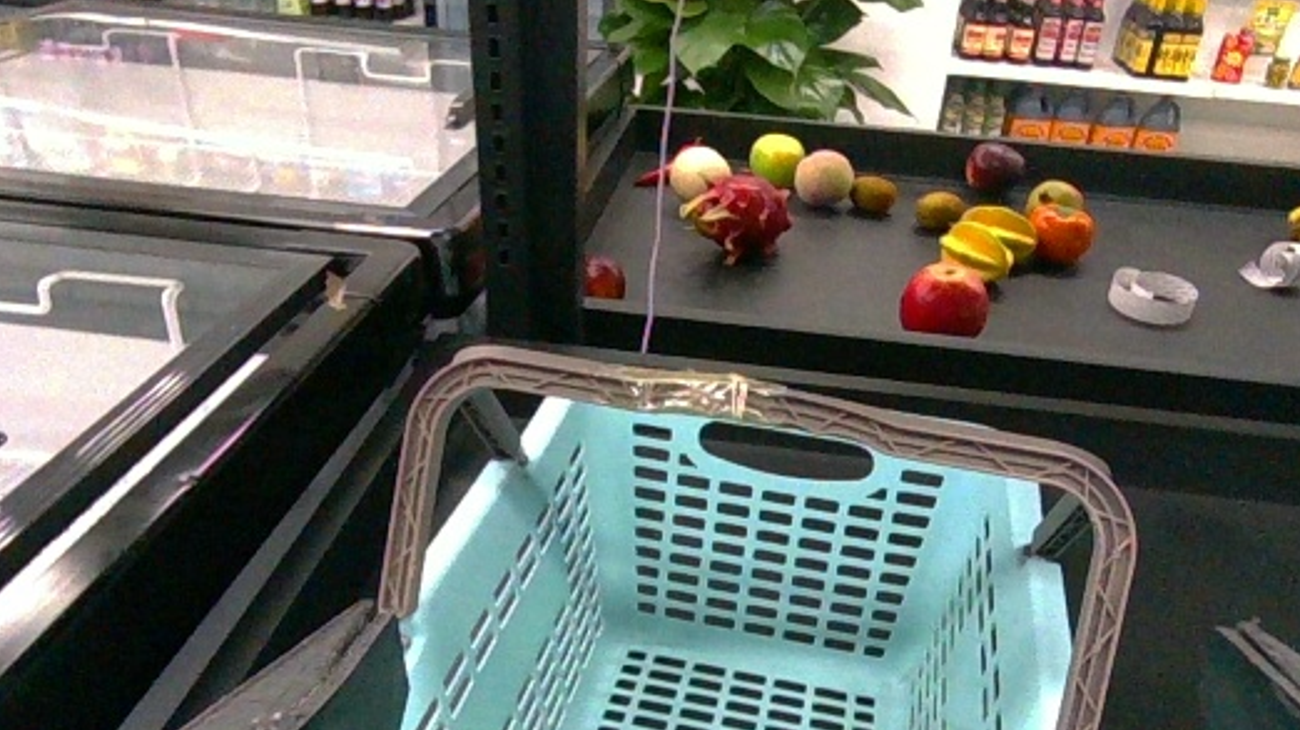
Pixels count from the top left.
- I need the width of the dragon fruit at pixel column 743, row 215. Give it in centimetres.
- About 10.5 cm.
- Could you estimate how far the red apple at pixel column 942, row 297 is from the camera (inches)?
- About 43.6 in.
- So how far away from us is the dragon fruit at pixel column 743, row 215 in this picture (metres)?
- About 1.252 m.
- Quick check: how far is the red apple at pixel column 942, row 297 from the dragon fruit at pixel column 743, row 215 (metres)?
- About 0.290 m.
